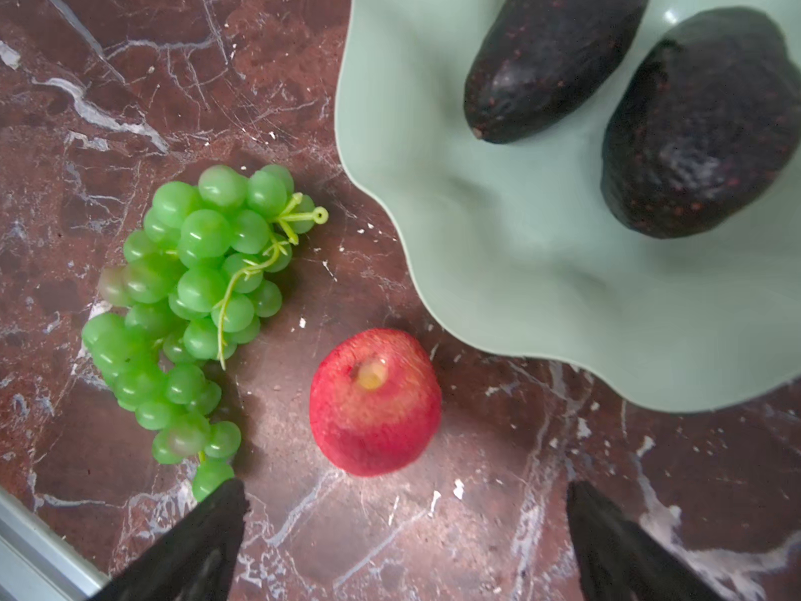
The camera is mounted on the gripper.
(1) Which is horizontally closer to the image's left edge, the green grapes at pixel (x=193, y=302) or the red apple?
Solution: the green grapes
(2) Which direction, left or right, would a camera pan that heads away from the green grapes at pixel (x=193, y=302)?
Solution: right
